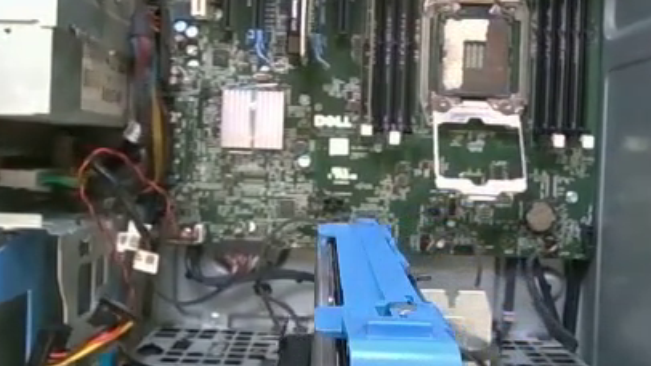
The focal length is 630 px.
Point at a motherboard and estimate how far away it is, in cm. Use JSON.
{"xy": [380, 16], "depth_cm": 45.3}
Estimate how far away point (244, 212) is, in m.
0.459
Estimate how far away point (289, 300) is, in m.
0.469
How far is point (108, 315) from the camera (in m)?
0.322
